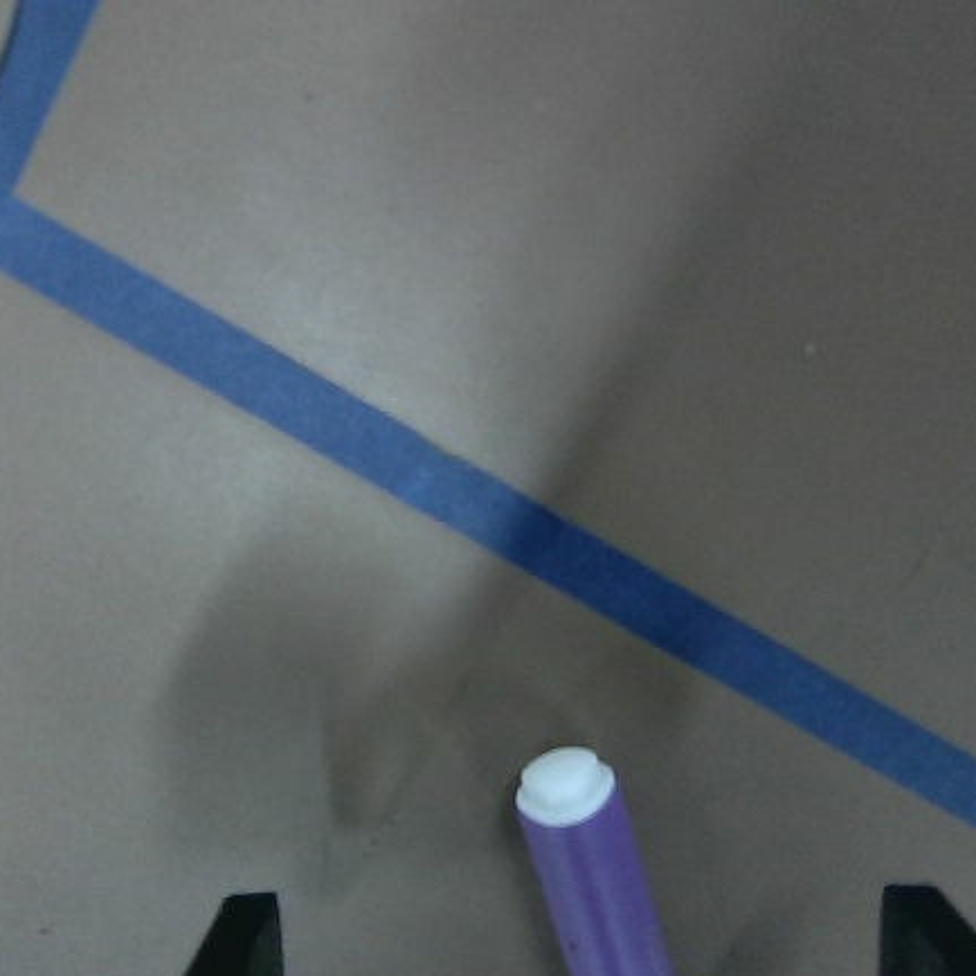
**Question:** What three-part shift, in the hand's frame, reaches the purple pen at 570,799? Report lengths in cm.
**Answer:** 0 cm left; 2 cm up; 0 cm back.

